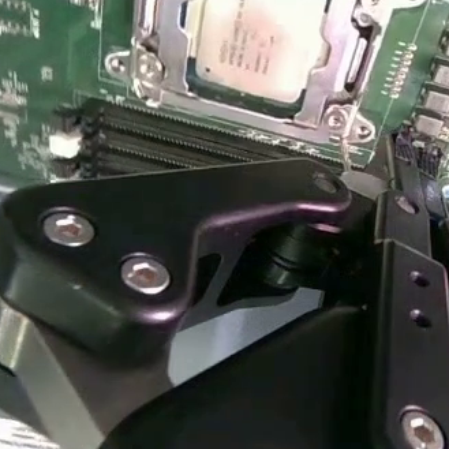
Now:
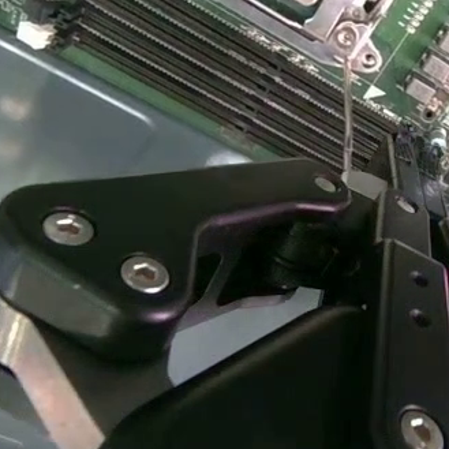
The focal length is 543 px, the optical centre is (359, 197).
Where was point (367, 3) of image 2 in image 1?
[347, 85]
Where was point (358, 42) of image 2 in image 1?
[348, 121]
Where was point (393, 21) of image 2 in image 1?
[376, 92]
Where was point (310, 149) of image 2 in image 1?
hidden
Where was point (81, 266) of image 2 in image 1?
on the gripper
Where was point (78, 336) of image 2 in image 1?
on the gripper
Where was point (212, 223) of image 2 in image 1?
on the gripper
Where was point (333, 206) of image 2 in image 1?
on the gripper
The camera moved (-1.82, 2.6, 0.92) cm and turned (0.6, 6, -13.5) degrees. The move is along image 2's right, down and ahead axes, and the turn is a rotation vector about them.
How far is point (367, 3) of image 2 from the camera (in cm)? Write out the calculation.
Match in image 1: (347, 85)
Lens distortion: small
With the camera's turn undone = (347, 85) rotated by (-0.6, -6, 13.5) degrees = (316, 84)
Disparity in y = 84 - 3 = 81 px
Pixels from centre = 84 - 197 = -113 px
Depth = (focal length * move down - pixels from centre * move ahead) / disparity = (543 * 2.6 - (-113) * 0.92) / 81 = (1411.8 - (-103.96)) / 81 = 1515.76 / 81 = 18.7 cm
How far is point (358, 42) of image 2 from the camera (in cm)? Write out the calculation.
Match in image 1: (348, 121)
Lens distortion: small
With the camera's turn undone = (348, 121) rotated by (-0.6, -6, 13.5) degrees = (309, 119)
Disparity in y = 119 - 42 = 77 px
Pixels from centre = 119 - 197 = -78 px
Depth = (focal length * move down - pixels from centre * move ahead) / disparity = (543 * 2.6 - (-78) * 0.92) / 77 = (1411.8 - (-71.76)) / 77 = 1483.56 / 77 = 19.3 cm
